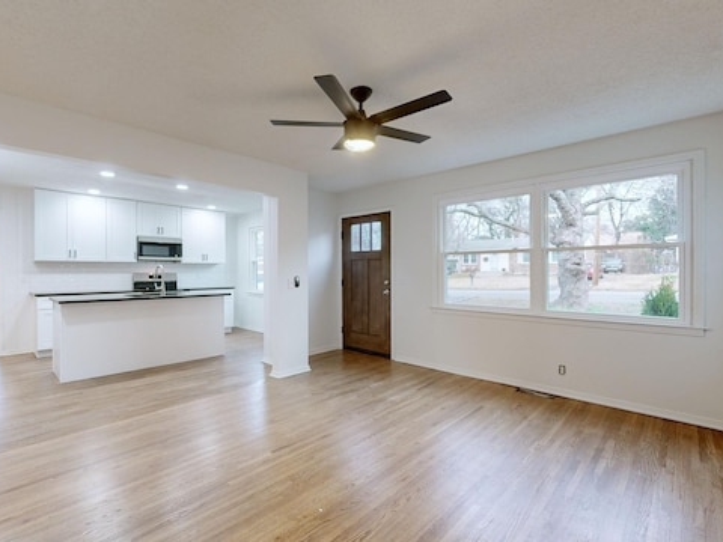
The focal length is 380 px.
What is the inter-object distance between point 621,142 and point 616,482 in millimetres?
2910

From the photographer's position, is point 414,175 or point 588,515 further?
point 414,175

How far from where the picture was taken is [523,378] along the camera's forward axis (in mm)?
4398

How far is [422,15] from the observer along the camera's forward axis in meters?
1.94

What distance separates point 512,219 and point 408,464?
9.97 ft

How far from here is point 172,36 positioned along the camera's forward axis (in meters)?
1.98

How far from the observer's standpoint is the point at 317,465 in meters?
2.52

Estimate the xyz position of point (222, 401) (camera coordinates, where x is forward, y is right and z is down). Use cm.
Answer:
(362, -137, 127)

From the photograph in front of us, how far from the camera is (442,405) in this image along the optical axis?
375cm

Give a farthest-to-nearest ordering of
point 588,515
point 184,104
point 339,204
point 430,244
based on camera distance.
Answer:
point 339,204, point 430,244, point 184,104, point 588,515

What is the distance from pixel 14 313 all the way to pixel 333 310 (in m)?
4.76

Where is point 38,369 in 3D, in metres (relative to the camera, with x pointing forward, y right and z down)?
(4.41, -4.04, 1.23)

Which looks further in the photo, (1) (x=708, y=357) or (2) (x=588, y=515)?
(1) (x=708, y=357)

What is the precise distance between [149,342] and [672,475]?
16.6 feet

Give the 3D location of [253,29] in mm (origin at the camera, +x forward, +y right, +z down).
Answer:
(1963, -573, -1265)

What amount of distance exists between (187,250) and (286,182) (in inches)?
132

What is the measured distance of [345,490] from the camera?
89.4 inches

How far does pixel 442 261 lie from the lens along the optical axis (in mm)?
5100

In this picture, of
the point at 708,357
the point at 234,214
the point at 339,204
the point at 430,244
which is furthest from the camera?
the point at 234,214

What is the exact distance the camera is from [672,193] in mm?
3635

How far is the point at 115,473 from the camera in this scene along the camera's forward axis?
2.28 m

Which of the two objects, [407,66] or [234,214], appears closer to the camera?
[407,66]

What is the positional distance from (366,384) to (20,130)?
3.85 metres
